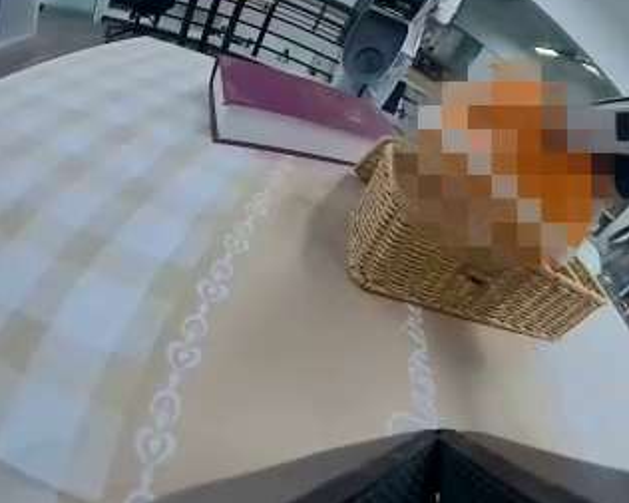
Query: From where this photo was taken, how far away is the holder seen at (470, 267)?
Result: 8.9 in.
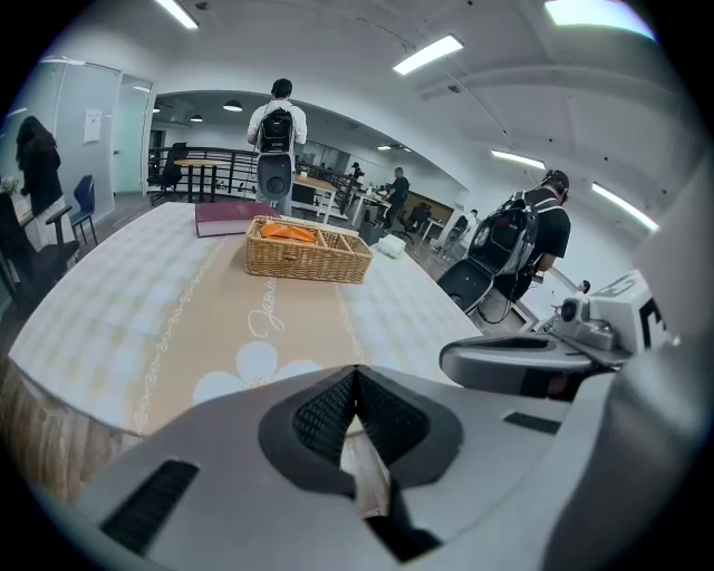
Query: From where this photo was taken, how far away is the basket seen at (309, 250)?
Result: 14.1 in.
